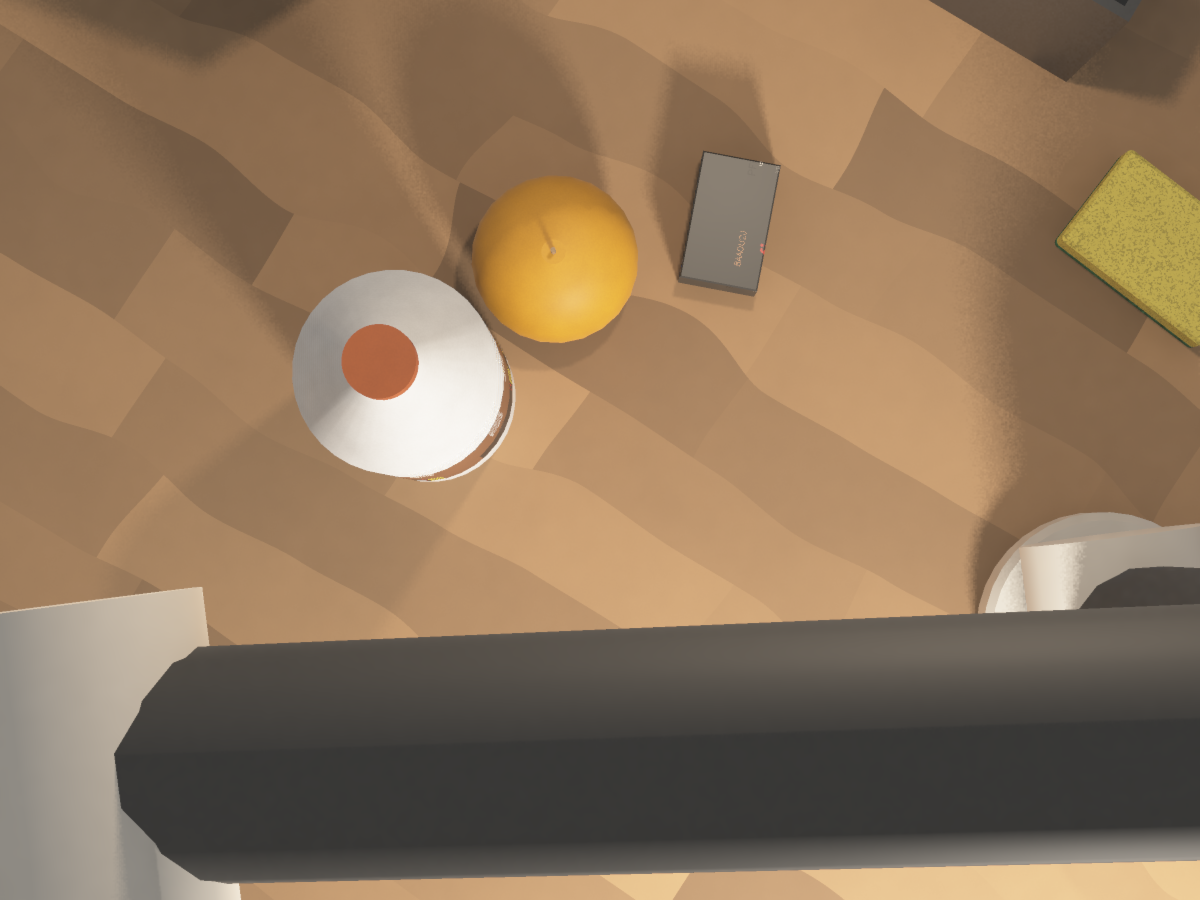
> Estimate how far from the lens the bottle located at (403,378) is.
1.1 m
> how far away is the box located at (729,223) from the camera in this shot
1.4 m
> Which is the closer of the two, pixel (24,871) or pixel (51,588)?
pixel (24,871)
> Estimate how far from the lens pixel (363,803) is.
0.8 m
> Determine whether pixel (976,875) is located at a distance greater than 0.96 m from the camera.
yes
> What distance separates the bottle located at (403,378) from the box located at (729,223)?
0.3 m
